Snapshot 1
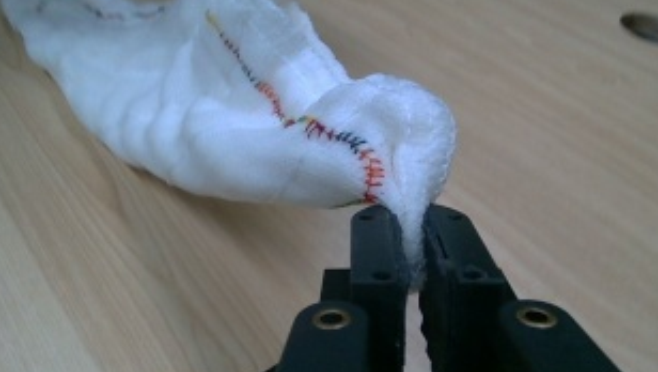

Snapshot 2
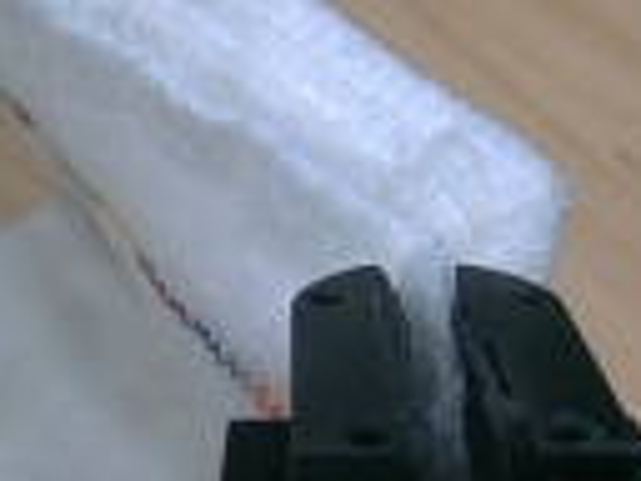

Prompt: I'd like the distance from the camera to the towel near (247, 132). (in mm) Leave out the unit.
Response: 107

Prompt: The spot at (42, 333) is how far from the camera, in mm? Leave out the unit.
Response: 224

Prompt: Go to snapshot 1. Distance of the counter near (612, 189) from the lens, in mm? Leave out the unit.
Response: 241

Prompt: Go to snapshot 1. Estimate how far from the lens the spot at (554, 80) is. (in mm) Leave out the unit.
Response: 307

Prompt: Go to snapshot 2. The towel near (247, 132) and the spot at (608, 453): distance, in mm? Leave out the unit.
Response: 52

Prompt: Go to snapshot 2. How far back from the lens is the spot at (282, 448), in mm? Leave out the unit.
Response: 83

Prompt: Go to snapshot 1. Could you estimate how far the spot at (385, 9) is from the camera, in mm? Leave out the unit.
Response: 364

